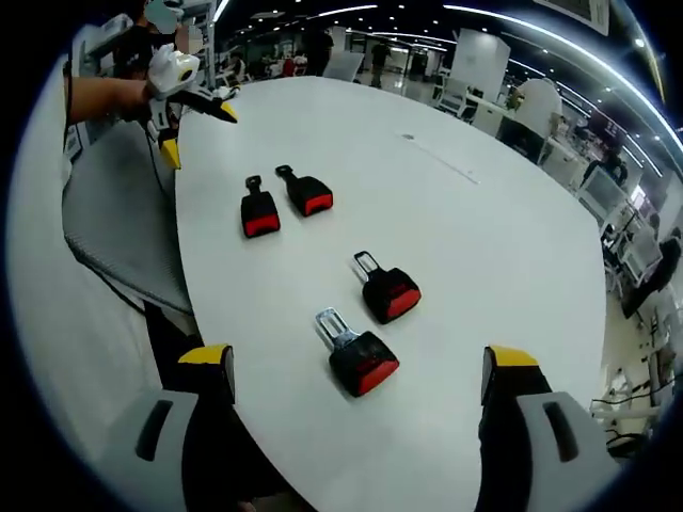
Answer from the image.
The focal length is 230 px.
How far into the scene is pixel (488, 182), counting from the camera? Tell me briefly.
The estimated depth of pixel (488, 182) from the camera is 493 millimetres.

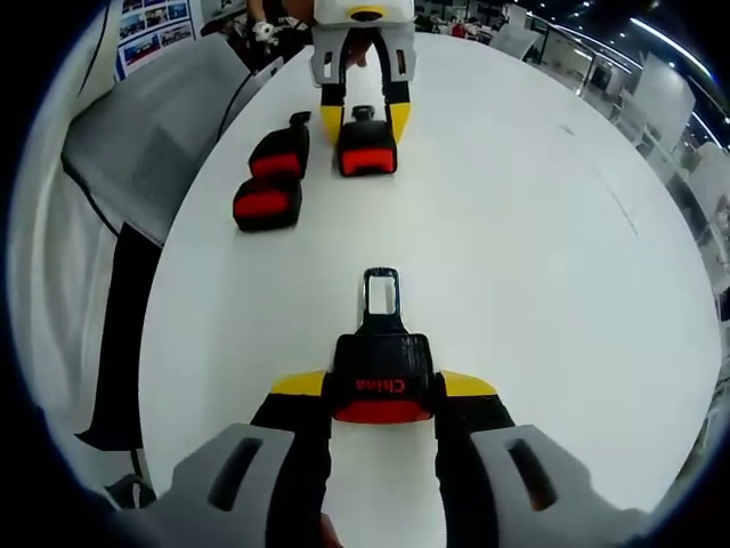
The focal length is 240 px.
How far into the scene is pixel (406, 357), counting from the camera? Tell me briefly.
The estimated depth of pixel (406, 357) from the camera is 112 millimetres.

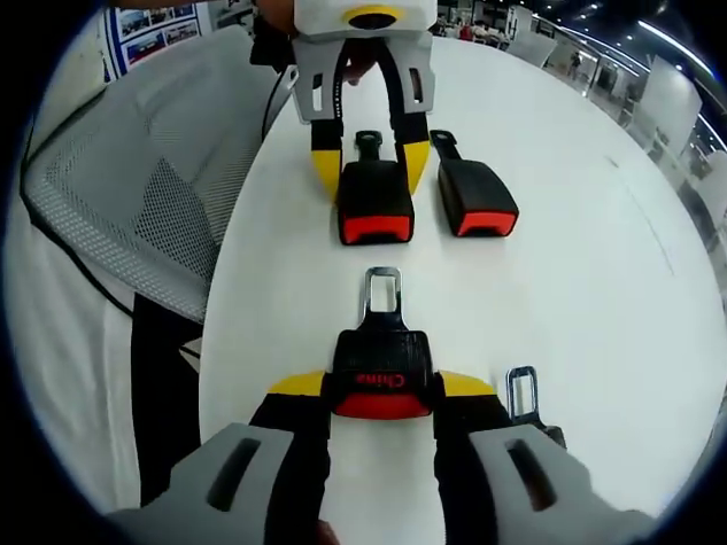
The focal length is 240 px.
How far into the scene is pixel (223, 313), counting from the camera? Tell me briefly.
The estimated depth of pixel (223, 313) from the camera is 151 millimetres.

